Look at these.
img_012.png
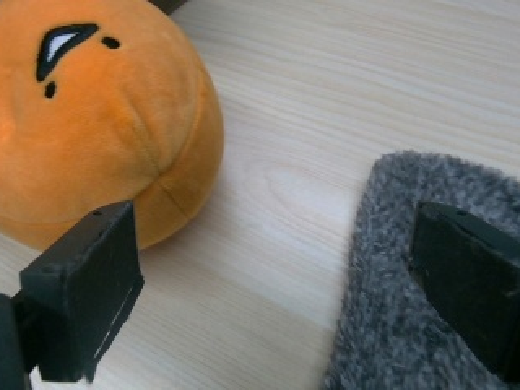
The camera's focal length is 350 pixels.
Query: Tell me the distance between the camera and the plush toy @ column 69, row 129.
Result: approx. 12.0 centimetres
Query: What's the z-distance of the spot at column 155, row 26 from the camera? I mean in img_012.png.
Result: approx. 13.9 centimetres
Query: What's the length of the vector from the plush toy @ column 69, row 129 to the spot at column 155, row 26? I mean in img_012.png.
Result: approx. 5.4 centimetres
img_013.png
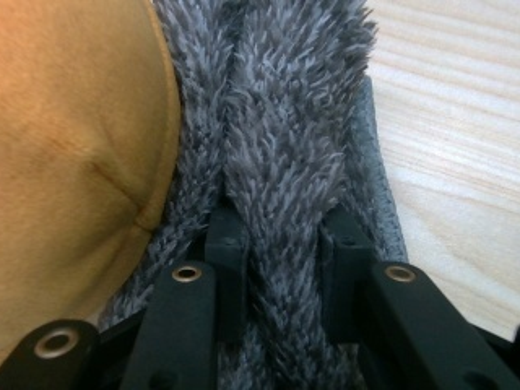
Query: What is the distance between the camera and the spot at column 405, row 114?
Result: approx. 13.8 centimetres
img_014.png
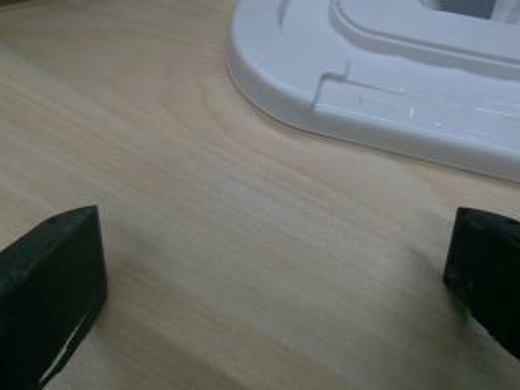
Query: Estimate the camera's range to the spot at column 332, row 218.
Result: approx. 10.7 centimetres
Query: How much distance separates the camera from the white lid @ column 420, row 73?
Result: approx. 12.6 centimetres
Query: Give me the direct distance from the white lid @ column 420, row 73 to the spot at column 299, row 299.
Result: approx. 9.0 centimetres
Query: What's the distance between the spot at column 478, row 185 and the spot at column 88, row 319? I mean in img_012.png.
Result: approx. 18.0 centimetres
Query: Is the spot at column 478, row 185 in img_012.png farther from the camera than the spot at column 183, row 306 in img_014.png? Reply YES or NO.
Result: YES
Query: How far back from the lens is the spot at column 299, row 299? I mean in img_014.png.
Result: approx. 9.6 centimetres
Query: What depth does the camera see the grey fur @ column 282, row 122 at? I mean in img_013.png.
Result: approx. 8.3 centimetres
